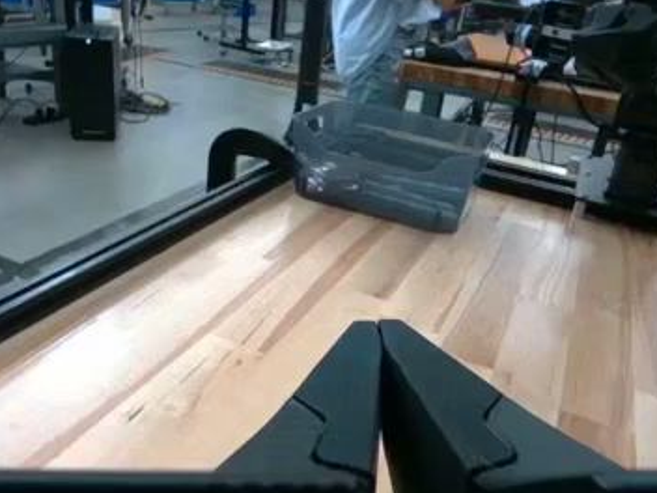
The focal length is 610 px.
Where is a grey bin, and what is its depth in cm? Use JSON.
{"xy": [353, 165], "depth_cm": 61.4}
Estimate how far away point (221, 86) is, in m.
5.075
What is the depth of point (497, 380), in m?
0.389
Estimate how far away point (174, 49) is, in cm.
559.5
